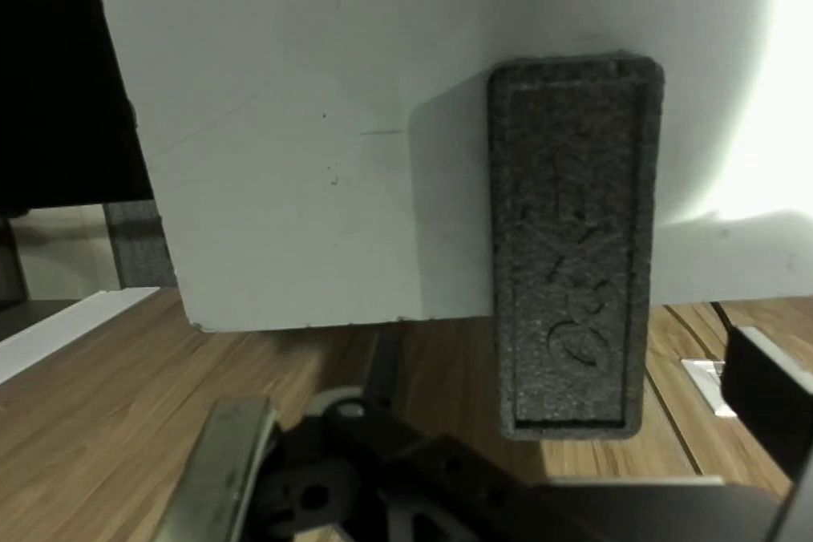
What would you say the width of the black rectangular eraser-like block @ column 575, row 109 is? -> That'd be about 4.6 centimeters.
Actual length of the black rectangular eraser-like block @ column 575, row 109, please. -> Probably 11.9 centimeters.
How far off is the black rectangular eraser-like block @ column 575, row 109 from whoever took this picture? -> Somewhere near 16.5 centimeters.
